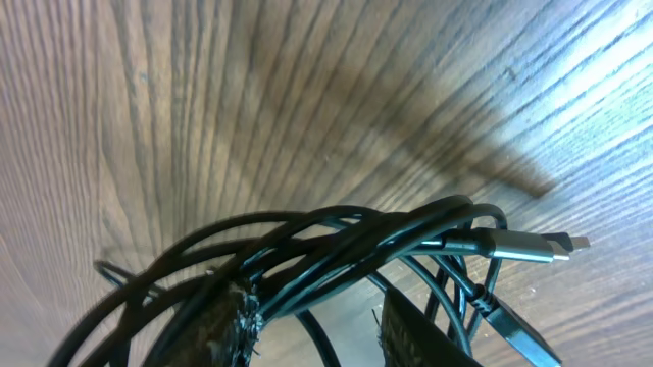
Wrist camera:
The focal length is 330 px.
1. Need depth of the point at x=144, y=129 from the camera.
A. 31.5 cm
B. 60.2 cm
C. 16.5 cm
C.
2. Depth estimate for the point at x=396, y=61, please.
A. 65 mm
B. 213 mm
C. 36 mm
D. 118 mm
D.
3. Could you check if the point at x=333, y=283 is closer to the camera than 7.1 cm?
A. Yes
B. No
B.
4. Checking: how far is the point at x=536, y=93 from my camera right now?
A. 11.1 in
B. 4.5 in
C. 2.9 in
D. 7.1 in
B.
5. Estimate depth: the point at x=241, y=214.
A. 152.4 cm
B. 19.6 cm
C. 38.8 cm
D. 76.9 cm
B.
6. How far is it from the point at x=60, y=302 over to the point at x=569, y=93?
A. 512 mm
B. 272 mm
A.
